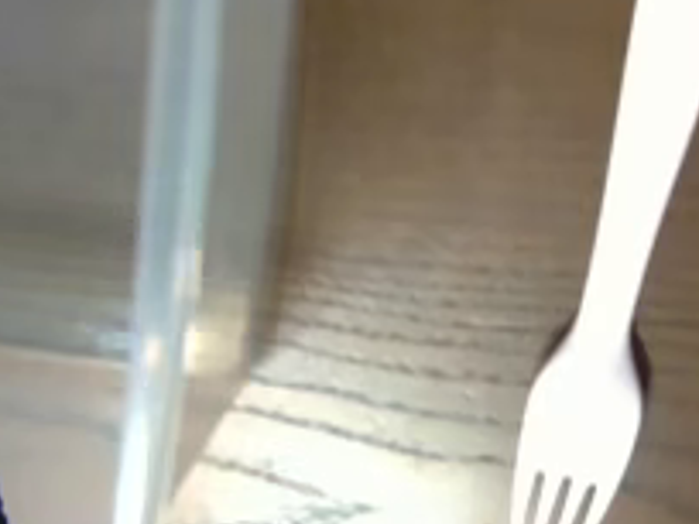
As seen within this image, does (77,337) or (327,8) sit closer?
(327,8)

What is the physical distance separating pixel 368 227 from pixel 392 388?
0.127 feet

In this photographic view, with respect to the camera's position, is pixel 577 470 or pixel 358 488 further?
pixel 358 488

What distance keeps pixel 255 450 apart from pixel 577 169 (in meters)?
0.103

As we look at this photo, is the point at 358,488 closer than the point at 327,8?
No

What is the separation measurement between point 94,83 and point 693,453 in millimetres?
163

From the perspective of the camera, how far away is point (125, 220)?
0.891 feet

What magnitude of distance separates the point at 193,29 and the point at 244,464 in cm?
10.4

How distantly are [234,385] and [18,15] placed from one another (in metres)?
0.100

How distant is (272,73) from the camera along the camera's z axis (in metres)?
0.256

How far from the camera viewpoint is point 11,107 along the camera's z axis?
0.887 feet

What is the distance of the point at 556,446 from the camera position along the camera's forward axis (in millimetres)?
254

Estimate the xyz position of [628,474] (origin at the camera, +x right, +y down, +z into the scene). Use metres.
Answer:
(0.066, 0.049, 0.261)

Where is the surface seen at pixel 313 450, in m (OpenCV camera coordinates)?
(-0.007, 0.044, 0.276)

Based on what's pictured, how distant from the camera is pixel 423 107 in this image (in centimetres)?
25.1

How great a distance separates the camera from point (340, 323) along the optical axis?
0.267 m

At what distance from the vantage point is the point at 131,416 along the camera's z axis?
0.930 ft

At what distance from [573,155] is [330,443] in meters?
0.090

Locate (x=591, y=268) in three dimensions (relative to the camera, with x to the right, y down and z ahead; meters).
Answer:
(0.055, 0.002, 0.248)

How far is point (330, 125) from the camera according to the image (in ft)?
0.841

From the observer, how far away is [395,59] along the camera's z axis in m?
0.250
